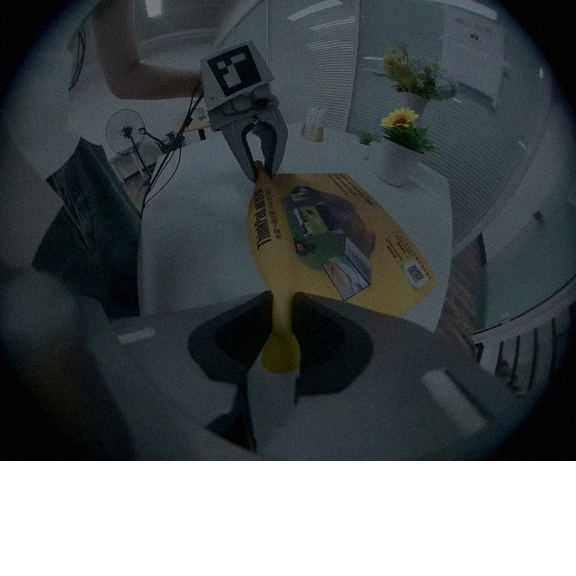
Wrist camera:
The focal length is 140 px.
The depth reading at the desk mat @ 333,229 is 180 mm.
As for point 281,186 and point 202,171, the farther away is point 202,171.
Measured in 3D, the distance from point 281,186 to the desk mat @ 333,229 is 130 mm.
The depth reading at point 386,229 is 180 mm.
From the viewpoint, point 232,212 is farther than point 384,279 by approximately 77 mm.
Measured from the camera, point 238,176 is 285 mm away.
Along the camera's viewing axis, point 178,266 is 141 mm out.
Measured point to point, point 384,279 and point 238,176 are 320 mm apart.
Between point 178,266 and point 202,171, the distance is 274 mm.
